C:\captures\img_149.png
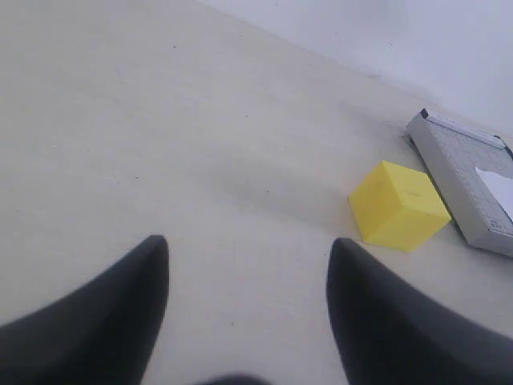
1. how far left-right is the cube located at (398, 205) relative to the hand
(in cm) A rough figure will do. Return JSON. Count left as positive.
{"left_cm": -14}
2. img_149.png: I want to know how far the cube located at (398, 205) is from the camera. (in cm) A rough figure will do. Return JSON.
{"value_cm": 35}
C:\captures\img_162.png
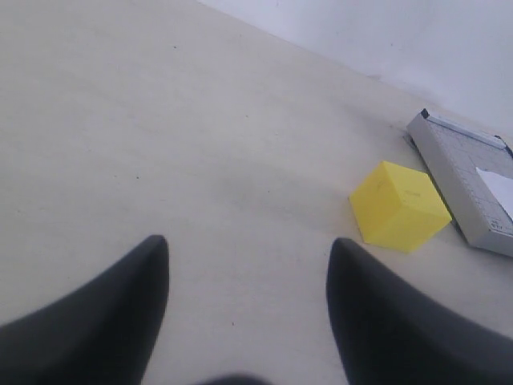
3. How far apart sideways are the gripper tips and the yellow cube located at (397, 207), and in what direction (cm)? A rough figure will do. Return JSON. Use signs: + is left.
{"left_cm": -14}
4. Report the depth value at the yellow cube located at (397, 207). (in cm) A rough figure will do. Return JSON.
{"value_cm": 35}
